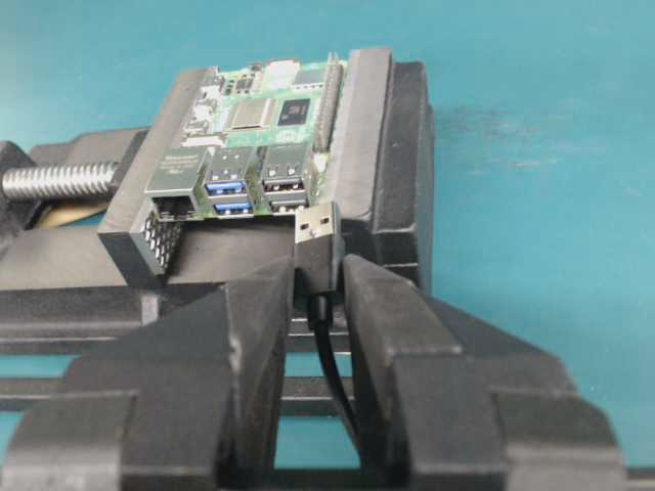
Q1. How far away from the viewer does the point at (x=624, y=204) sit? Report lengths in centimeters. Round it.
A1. Roughly 26 cm.

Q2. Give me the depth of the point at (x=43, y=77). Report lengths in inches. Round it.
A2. I'd estimate 17 in.

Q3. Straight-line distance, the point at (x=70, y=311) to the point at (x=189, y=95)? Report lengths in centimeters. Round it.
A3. Roughly 10 cm.

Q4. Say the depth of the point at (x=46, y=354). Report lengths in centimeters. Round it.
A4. It's roughly 26 cm from the lens.

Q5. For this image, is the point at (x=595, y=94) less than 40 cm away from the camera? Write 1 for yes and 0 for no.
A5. 1

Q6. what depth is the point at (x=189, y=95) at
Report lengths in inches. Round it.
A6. Around 11 in.

